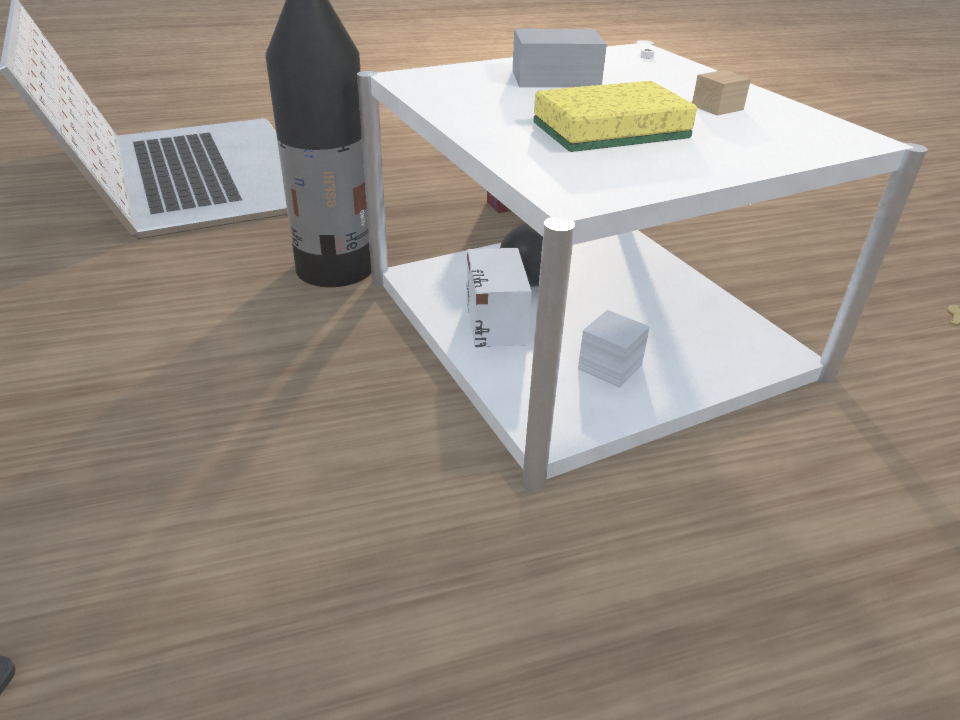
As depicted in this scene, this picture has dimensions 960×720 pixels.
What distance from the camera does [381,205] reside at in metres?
0.755

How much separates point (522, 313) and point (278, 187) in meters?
0.474

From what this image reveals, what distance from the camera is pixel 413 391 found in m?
0.667

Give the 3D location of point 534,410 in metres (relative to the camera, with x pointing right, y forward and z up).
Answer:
(0.039, 0.524, -0.036)

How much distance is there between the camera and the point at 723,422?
0.643 metres

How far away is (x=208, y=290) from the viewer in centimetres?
79.5

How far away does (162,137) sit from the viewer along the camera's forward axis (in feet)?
3.671

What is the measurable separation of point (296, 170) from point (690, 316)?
1.381 feet

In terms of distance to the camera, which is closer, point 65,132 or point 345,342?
point 345,342

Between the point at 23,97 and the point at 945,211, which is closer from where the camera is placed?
the point at 23,97

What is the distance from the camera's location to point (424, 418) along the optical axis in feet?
2.092

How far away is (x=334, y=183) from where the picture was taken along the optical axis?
0.738m

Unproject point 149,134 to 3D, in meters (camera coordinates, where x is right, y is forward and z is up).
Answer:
(-0.505, 1.127, 0.345)

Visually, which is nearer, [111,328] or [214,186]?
[111,328]

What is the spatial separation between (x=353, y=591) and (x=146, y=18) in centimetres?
175.9

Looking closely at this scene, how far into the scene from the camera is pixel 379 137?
28.17 inches

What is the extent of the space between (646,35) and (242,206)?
4.033 ft
